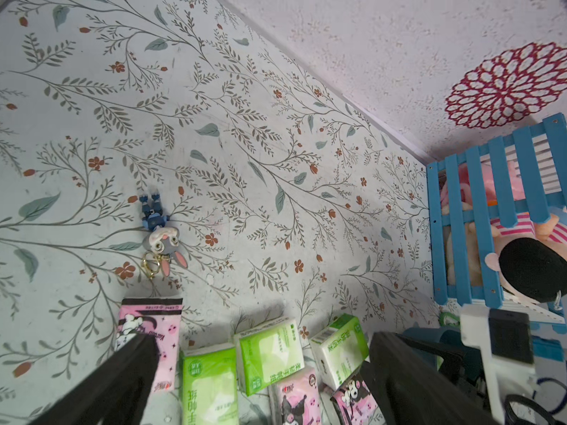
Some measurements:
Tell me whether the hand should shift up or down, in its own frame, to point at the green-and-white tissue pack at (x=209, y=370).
down
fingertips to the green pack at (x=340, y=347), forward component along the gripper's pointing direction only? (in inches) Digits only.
5.4
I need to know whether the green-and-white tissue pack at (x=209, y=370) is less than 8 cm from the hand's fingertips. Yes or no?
No
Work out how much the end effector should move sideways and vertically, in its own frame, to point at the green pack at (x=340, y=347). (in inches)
right: 3.6; down: 7.8
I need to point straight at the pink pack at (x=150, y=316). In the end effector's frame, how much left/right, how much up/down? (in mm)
left: 106; down: 87
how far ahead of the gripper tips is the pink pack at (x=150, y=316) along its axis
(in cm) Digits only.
8.7
